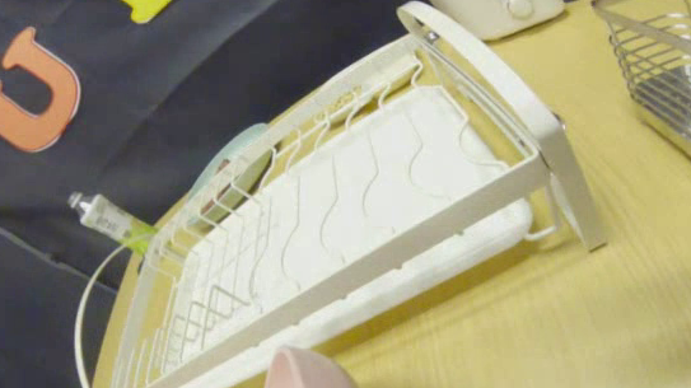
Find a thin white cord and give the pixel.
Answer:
[79, 318]

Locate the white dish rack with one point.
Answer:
(346, 220)

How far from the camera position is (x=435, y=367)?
181 mm

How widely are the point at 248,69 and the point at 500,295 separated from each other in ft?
2.243

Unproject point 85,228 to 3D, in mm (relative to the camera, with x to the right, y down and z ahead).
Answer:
(-675, 46, 915)

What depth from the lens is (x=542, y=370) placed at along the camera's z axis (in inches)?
5.60

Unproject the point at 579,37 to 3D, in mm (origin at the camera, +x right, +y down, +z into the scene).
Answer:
(211, -196, 323)

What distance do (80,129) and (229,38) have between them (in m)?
0.389

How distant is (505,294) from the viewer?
186 millimetres

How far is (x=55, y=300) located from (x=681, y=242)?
3.769 ft

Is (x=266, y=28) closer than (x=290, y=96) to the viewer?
Yes

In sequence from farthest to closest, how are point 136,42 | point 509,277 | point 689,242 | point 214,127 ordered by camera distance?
point 214,127 → point 136,42 → point 509,277 → point 689,242

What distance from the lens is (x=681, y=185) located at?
158 mm

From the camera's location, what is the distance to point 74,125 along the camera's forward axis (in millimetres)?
743

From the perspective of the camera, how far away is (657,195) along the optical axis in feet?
0.542

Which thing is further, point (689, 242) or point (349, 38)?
point (349, 38)

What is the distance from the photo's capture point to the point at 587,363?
13.1cm

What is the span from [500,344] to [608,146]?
0.495 feet

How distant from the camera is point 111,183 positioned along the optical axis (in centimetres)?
85.4
